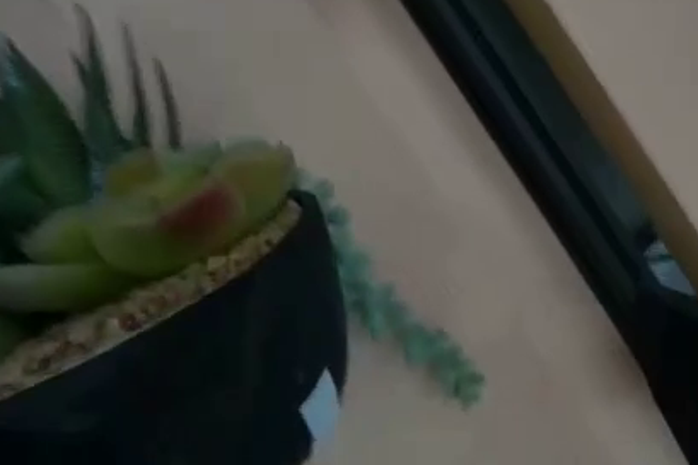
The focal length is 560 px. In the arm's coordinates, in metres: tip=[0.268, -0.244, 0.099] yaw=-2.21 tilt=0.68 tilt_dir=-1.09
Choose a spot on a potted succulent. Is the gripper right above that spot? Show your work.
Potted succulent: pixel (135, 320)
Where the gripper would land: (329, 317)
Gap right in the image ~ -0.055 m
Gap up in the image ~ -0.005 m
Image right, in the arm's axes = (cos(yaw), sin(yaw)) = (cos(-2.21), sin(-2.21)) = (-0.597, -0.803)
Image up, in the arm's axes = (-sin(yaw), cos(yaw)) = (0.803, -0.597)
Move = gap right * image right + gap up * image up = -0.055 * (-0.597, -0.803) + (-0.005) * (0.803, -0.597) = (0.029, 0.047) m
Target = tip + move = (0.268, -0.244) + (0.029, 0.047) = (0.297, -0.197) m
Distance to move = sqrt(0.029**2 + 0.047**2) = 0.055 m
Lined up (within 0.02 m)? 0.055 >= 0.02, so no
